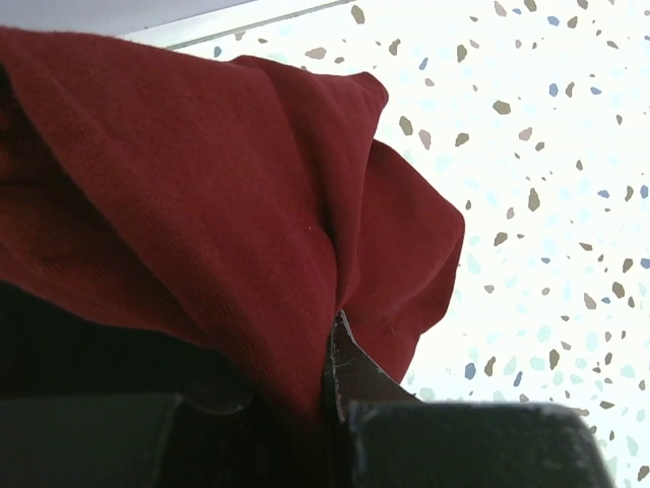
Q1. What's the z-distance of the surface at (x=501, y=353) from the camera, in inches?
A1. Looks like 15.2 inches.

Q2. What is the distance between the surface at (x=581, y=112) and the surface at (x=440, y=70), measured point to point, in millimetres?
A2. Just about 172 millimetres.

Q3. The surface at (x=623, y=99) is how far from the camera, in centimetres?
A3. Around 44.7 centimetres.

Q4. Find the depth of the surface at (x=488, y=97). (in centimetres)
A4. Depth: 40.8 centimetres.

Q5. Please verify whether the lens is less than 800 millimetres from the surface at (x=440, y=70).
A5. Yes

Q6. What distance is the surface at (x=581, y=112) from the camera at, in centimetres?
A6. Its depth is about 43.3 centimetres.

